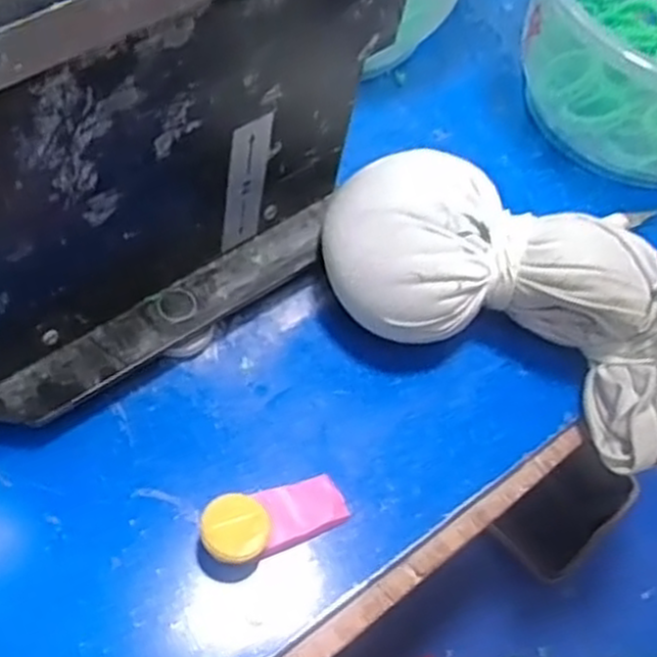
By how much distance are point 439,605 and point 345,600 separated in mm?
159

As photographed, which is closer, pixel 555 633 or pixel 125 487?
pixel 125 487

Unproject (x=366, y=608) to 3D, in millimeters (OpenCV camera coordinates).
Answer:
(11, 85, 221)

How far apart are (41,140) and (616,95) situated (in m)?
0.23

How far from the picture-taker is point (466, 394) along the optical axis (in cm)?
26.3

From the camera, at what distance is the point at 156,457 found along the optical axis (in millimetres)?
232

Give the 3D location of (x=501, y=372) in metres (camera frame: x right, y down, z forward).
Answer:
(0.057, 0.017, 0.270)

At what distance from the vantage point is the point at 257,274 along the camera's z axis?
25.9cm

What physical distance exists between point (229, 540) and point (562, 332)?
0.424ft

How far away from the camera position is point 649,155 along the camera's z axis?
315mm

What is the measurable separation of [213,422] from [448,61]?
0.642 feet

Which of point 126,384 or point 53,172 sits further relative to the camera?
point 126,384

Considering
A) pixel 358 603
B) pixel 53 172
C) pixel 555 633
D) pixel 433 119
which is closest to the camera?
pixel 53 172

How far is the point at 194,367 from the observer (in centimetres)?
25.3

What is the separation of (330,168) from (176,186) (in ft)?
0.24

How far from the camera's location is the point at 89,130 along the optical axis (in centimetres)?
17.3

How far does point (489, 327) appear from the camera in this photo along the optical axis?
0.909 ft

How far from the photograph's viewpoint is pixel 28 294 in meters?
0.20

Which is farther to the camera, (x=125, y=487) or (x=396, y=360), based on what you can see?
(x=396, y=360)

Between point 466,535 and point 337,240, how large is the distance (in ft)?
0.33

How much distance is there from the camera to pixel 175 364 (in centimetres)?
25.3

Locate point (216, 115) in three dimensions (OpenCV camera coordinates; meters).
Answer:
(-0.030, -0.053, 0.204)

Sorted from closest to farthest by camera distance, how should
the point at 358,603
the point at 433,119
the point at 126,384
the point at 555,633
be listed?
1. the point at 358,603
2. the point at 126,384
3. the point at 433,119
4. the point at 555,633
